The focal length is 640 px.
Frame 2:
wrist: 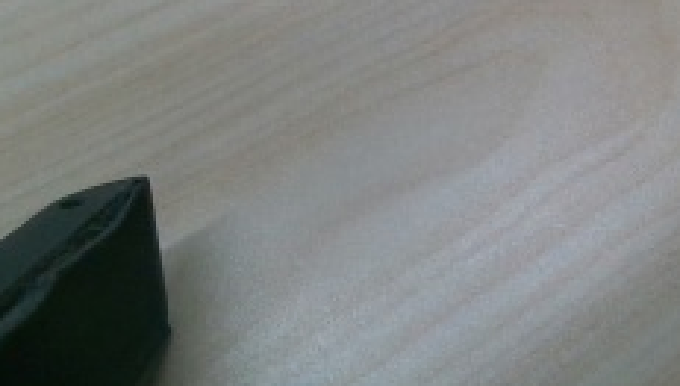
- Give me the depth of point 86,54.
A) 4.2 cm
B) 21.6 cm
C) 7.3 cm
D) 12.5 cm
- D) 12.5 cm
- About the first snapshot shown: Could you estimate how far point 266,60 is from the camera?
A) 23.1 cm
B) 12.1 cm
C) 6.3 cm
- B) 12.1 cm
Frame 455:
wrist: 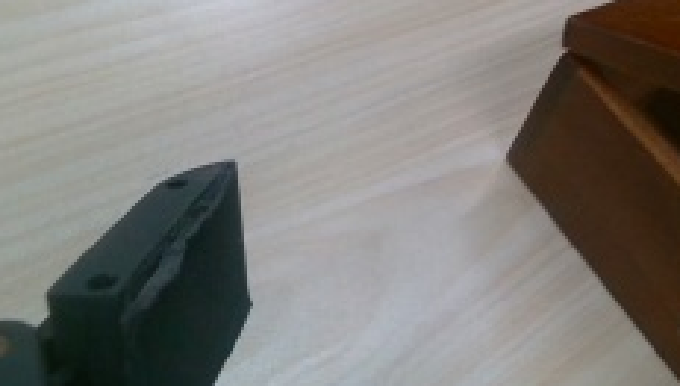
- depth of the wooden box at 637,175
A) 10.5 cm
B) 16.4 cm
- B) 16.4 cm
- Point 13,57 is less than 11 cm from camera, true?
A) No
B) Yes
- A) No
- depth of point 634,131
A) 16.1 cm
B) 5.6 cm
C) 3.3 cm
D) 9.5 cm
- A) 16.1 cm
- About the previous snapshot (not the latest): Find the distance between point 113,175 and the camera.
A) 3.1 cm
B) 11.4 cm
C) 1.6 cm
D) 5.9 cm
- B) 11.4 cm
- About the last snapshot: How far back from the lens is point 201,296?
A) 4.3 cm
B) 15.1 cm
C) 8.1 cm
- C) 8.1 cm
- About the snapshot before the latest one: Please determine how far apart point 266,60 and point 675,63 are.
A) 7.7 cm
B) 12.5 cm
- A) 7.7 cm
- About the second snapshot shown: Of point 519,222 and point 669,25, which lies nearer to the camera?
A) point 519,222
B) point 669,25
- B) point 669,25
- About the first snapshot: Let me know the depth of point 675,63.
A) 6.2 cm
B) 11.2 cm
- B) 11.2 cm
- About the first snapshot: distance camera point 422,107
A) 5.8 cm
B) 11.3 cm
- B) 11.3 cm
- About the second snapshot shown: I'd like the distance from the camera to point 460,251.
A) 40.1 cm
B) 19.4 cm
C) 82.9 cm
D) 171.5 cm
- B) 19.4 cm
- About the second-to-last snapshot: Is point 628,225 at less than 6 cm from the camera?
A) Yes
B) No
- B) No
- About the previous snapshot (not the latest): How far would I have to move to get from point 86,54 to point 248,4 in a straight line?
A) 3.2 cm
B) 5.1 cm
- A) 3.2 cm
